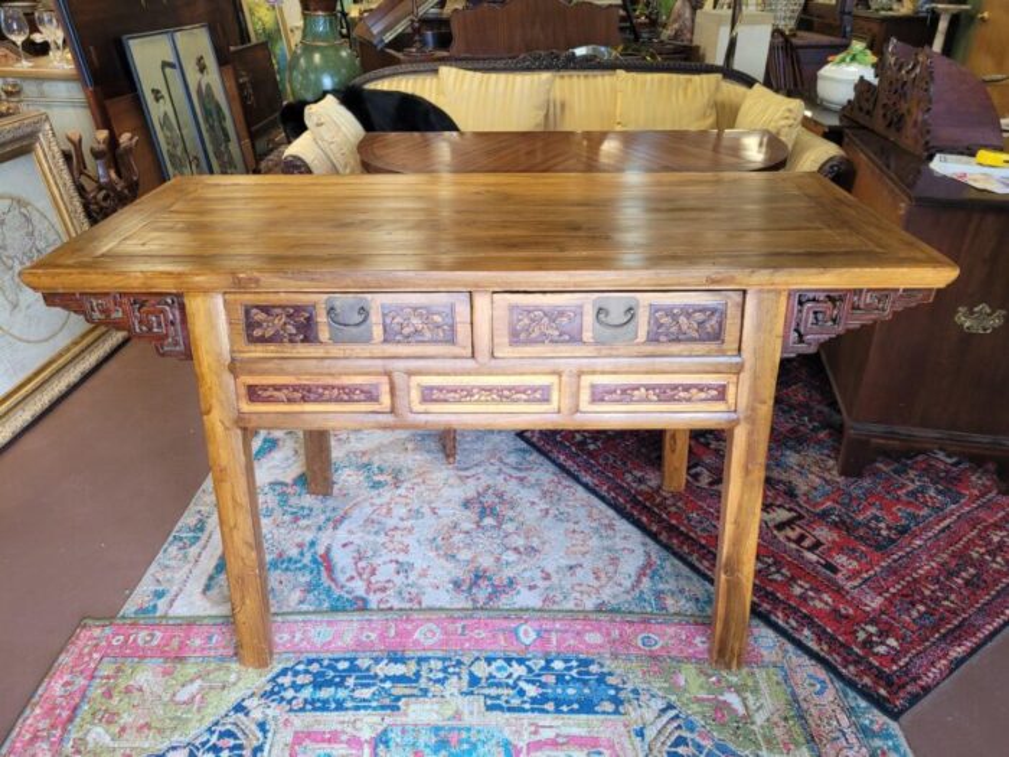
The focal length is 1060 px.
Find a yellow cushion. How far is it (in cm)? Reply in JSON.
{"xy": [495, 100], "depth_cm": 406.1}
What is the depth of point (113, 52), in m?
4.307
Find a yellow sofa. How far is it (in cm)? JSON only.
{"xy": [583, 105], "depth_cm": 415.0}
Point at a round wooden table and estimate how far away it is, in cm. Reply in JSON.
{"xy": [571, 150], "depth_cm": 305.6}
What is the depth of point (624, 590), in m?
2.341
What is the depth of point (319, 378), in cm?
189.1
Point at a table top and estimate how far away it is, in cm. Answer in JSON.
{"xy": [490, 237], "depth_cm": 192.2}
